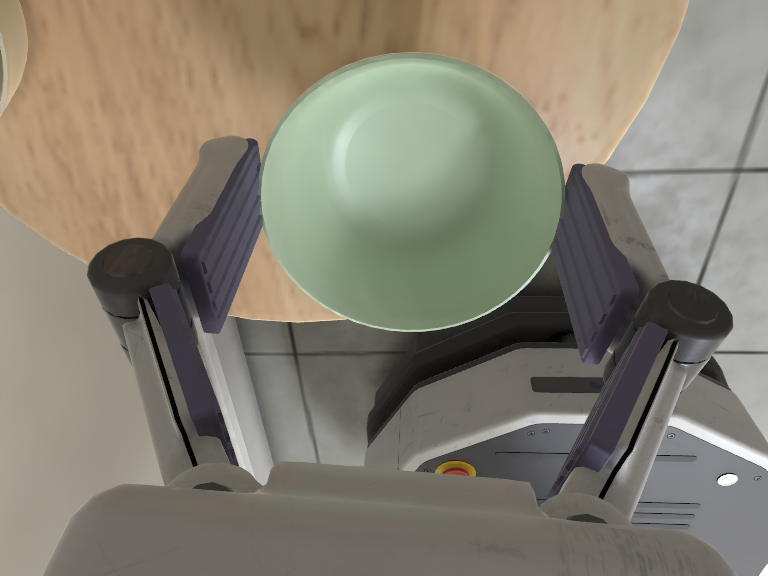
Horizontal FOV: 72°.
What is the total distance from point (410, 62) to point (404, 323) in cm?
7.4

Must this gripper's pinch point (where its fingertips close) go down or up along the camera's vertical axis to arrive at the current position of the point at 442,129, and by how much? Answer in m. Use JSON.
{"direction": "up", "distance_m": 0.025}

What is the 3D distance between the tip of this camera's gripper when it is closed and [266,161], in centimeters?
3.7

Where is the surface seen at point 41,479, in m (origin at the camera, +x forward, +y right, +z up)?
(0.431, -0.279, -0.156)

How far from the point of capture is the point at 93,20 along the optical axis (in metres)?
0.180

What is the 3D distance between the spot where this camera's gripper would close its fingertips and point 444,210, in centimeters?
3.7

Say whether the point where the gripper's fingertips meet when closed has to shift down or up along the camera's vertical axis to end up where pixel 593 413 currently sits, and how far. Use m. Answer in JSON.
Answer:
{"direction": "down", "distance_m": 0.042}

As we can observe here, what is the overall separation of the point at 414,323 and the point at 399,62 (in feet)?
0.244

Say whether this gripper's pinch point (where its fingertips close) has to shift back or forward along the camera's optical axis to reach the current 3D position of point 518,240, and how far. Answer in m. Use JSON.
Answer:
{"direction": "forward", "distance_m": 0.019}

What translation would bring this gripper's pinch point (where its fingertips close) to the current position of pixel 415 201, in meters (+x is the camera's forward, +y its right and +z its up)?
(0.034, 0.003, 0.007)

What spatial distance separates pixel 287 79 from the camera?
18.8 centimetres

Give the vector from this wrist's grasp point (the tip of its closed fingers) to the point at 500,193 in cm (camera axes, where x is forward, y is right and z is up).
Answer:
(2.6, 2.9, 0.8)

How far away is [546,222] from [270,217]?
2.91 inches

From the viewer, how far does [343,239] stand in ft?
0.557

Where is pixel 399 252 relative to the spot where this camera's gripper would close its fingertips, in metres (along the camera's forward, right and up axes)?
(0.040, -0.001, -0.009)

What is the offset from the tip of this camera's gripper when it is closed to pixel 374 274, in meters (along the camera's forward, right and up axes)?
(0.035, -0.010, -0.016)

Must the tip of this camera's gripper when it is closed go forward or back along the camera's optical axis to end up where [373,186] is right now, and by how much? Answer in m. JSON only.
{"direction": "forward", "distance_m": 0.031}

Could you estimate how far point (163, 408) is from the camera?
0.278ft

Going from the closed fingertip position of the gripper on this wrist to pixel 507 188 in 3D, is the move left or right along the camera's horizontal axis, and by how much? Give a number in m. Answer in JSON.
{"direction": "right", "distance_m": 0.030}

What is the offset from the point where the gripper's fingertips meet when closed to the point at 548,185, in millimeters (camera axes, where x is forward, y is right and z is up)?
(2, 36, 6)
